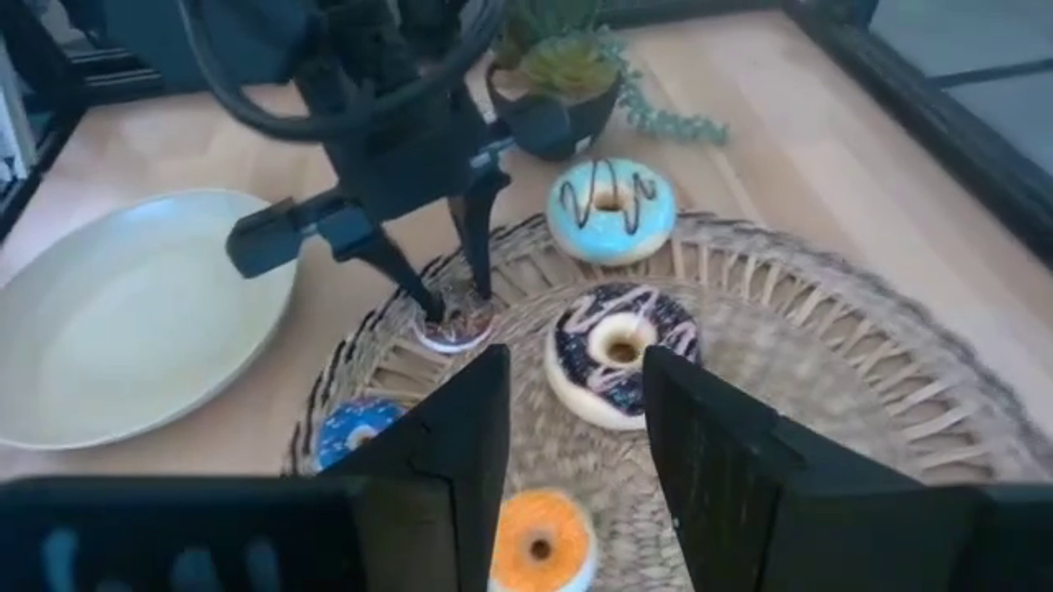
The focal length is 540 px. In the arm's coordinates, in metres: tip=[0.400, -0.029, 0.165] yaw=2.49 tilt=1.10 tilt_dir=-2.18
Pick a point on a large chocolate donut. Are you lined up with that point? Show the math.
Large chocolate donut: pixel (622, 318)
Going straight down, the gripper lands at: (573, 580)
Error right in the picture ≈ 0.032 m
Error up in the picture ≈ 0.119 m
Picture right, in the arm's axes = (cos(yaw), sin(yaw)) = (cos(2.49), sin(2.49)) = (-0.795, 0.606)
Picture up, in the arm's axes = (-sin(yaw), cos(yaw)) = (-0.606, -0.795)
Move = error right × picture right + error up × picture up = 0.032 × (-0.795, 0.606) + 0.119 × (-0.606, -0.795) = (-0.098, -0.075) m
New position = tip + move = (0.400, -0.029) + (-0.098, -0.075) = (0.302, -0.104) m
Distance to move = √((-0.098)² + (-0.075)²) = 0.123 m
Lined up (within 0.02 m)? 0.123 ≥ 0.02, so no
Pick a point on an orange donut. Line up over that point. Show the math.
Orange donut: pixel (547, 550)
Going straight down, the gripper lands at: (573, 580)
Error right in the picture ≈ -0.011 m
Error up in the picture ≈ 0.013 m
Picture right, in the arm's axes = (cos(yaw), sin(yaw)) = (cos(2.49), sin(2.49)) = (-0.795, 0.606)
Picture up, in the arm's axes = (-sin(yaw), cos(yaw)) = (-0.606, -0.795)
Move = error right × picture right + error up × picture up = -0.011 × (-0.795, 0.606) + 0.013 × (-0.606, -0.795) = (0.001, -0.017) m
New position = tip + move = (0.400, -0.029) + (0.001, -0.017) = (0.401, -0.046) m
Distance to move = √(0.001² + (-0.017)²) = 0.017 m
Lined up before the move (within 0.02 m)? 0.017 < 0.02, so yes
